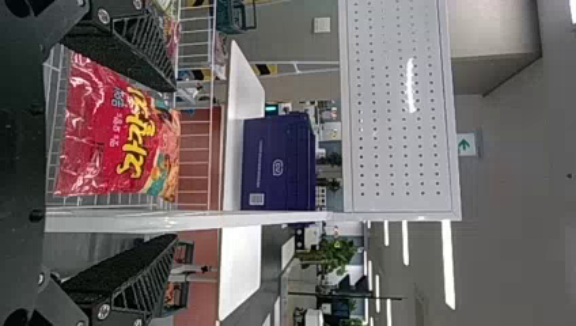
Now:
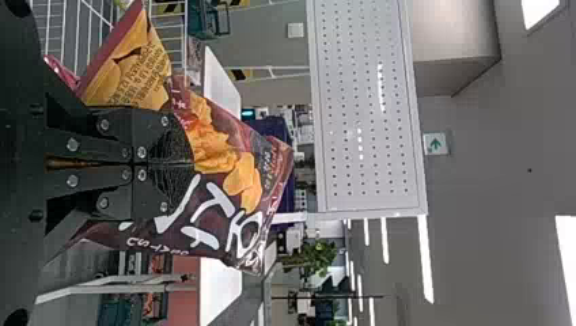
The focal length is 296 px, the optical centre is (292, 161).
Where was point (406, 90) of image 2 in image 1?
[442, 87]
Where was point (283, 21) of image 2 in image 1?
[309, 15]
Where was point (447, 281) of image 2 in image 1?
[470, 288]
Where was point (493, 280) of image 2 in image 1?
[522, 290]
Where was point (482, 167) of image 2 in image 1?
[514, 171]
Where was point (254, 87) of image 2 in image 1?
[278, 82]
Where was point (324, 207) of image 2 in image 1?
[350, 207]
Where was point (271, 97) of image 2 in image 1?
[294, 92]
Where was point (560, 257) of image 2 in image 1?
out of view
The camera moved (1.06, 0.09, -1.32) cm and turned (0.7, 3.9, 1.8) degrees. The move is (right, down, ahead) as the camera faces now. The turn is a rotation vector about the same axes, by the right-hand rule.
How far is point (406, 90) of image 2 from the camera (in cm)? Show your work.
Match in image 1: (442, 87)
Lens distortion: small
With the camera's turn undone = (442, 87) rotated by (-0.7, -3.9, -1.8) degrees = (415, 89)
Parallax in x = 415 - 406 = 9 px, too small to triangulate
Depth by eye ≈ 54.2 cm
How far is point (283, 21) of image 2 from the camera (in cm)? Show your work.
Match in image 1: (309, 15)
Lens distortion: small
With the camera's turn undone = (309, 15) rotated by (-0.7, -3.9, -1.8) degrees = (284, 19)
Parallax in y = 19 - 21 = -2 px, too small to triangulate
Depth by eye ≈ 238.1 cm
